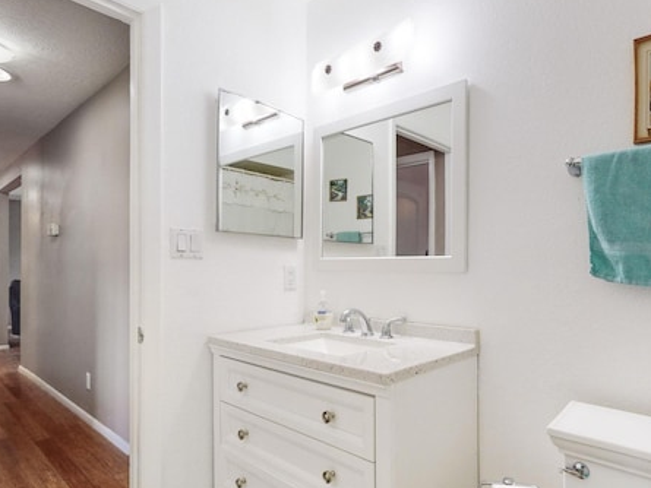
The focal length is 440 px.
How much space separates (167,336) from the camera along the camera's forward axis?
162 centimetres

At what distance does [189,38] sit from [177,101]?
0.84 ft

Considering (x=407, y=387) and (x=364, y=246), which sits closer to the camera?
(x=407, y=387)

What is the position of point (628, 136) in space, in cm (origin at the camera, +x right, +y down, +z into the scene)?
(85, -30, 122)

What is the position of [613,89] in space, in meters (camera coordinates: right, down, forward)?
(0.83, -0.44, 1.26)

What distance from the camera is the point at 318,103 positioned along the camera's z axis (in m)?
2.14

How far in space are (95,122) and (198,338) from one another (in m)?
2.16

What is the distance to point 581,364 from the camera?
4.16 feet

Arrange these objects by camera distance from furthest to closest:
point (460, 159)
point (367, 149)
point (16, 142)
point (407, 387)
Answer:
point (16, 142), point (367, 149), point (460, 159), point (407, 387)

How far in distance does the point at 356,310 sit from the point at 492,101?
93 cm

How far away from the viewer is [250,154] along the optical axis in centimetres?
191

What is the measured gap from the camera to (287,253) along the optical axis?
2.09 metres

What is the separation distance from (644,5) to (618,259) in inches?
28.0

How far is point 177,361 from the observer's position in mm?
1636

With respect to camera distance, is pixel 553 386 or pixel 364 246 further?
pixel 364 246

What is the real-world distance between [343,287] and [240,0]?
51.2 inches

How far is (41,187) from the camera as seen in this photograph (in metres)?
4.20

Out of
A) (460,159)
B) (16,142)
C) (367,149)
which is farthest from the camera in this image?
(16,142)

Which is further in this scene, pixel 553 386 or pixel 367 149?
pixel 367 149

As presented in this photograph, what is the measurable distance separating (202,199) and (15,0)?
1393 millimetres

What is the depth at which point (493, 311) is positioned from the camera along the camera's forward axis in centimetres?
147

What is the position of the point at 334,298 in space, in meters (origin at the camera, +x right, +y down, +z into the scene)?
(0.04, 0.26, 2.03)

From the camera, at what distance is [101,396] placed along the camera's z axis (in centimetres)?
297
